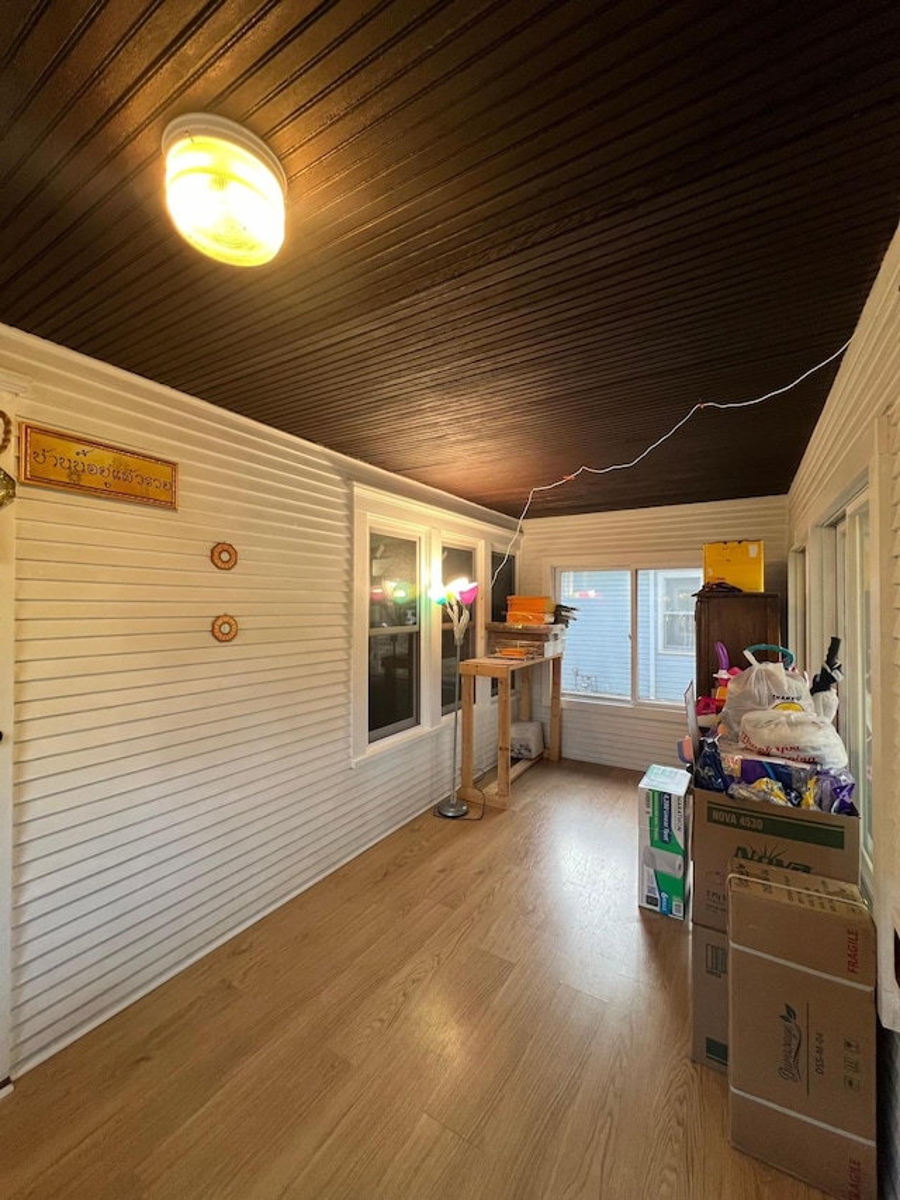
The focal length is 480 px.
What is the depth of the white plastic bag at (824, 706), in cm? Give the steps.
Endpoints: (831, 689), (831, 723)
Physical size: about 13.5 cm
Size in the image = 723 - 689 = 34 px
Depth = focal length * physical size / size in the image = 480 * 13.5 / 34 = 190.6 cm
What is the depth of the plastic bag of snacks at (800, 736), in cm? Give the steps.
Endpoints: (740, 722), (845, 747)
Physical size: about 38.8 cm
Size in the image = sqrt((845 - 740)^2 + (747 - 722)^2) = 108 px
Depth = focal length * physical size / size in the image = 480 * 38.8 / 108 = 172.4 cm
